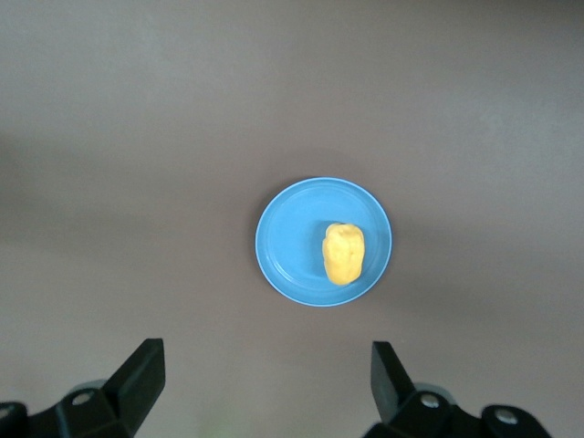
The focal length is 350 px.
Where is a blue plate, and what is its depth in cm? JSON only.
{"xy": [295, 221], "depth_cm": 52.1}
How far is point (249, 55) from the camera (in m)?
0.471
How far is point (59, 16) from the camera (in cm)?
46.2
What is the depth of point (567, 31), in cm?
46.0
